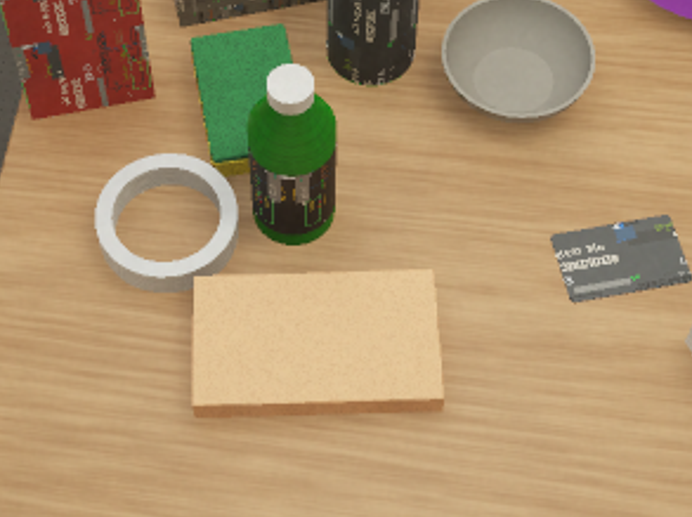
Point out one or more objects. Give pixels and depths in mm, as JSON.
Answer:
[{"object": "box", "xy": [317, 343], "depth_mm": 1030}]

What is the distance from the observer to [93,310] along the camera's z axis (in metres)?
1.062

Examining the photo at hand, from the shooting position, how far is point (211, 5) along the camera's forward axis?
45.79 inches

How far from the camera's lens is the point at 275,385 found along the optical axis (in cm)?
101.4

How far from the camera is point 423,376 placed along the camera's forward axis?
1020 mm

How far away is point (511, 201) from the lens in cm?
110.9

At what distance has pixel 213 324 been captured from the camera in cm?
103.5

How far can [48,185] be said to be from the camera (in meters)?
1.109
